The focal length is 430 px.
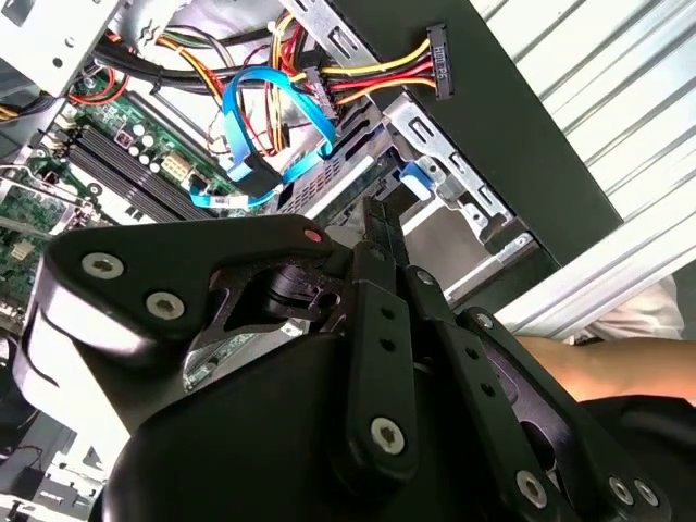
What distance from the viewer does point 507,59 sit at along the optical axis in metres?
0.163

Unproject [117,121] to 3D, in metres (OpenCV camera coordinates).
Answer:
(-0.170, -0.102, 0.317)

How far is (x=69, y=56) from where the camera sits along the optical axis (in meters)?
0.164

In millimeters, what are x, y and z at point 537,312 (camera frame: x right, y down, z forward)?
(208, 58, 467)

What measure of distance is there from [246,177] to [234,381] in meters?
0.100

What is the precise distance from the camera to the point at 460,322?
123 mm

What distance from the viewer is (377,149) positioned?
0.705ft

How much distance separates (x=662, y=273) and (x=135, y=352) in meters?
0.522

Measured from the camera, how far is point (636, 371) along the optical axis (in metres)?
0.460

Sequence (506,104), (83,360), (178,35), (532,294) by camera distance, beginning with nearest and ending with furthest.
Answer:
(83,360), (506,104), (178,35), (532,294)

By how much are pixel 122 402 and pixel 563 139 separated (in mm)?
186

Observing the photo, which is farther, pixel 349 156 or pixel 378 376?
pixel 349 156

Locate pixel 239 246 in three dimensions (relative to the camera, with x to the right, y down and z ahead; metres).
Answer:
(-0.024, -0.003, 0.096)

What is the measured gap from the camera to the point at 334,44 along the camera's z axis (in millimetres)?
160

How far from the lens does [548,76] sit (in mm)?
336

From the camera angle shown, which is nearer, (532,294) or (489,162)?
(489,162)

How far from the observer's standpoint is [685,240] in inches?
16.62

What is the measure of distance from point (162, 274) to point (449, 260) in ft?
0.726

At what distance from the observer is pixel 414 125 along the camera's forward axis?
179mm

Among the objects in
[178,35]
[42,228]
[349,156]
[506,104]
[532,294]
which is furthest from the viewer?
[532,294]

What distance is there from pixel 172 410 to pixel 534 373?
0.286 ft

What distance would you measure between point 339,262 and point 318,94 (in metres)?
0.081

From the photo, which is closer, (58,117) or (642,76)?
(58,117)
